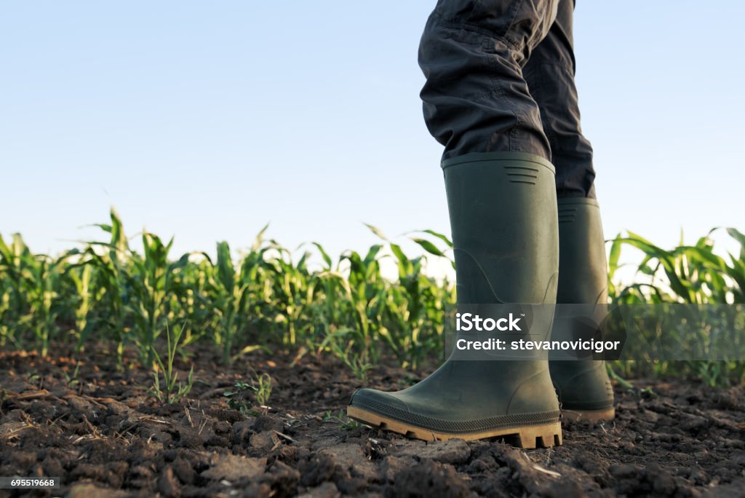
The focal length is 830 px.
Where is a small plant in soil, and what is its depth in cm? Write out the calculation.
Location: (169, 373)
Endpoints: (168, 403), (175, 327)
Apparent span = √((175 − 168)² + (403 − 327)²) = 76 px
Physical span ≈ 13.8 cm
Depth = focal length × physical span ÷ apparent span = 830 × 13.8 ÷ 76 = 150.7 cm
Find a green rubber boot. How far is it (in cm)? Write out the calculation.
Location: (488, 276)
Endpoints: (461, 437), (519, 153)
Apparent span = √((519 − 461)² + (437 − 153)²) = 290 px
Physical span ≈ 38.8 cm
Depth = focal length × physical span ÷ apparent span = 830 × 38.8 ÷ 290 = 111.0 cm
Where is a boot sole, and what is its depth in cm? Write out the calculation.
Location: (427, 435)
Endpoints: (346, 413), (561, 439)
Apparent span = √((561 − 346)² + (439 − 413)²) = 217 px
Physical span ≈ 29.1 cm
Depth = focal length × physical span ÷ apparent span = 830 × 29.1 ÷ 217 = 111.3 cm
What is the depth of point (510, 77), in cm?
110.9
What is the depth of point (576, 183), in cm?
137.3
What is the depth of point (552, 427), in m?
1.143
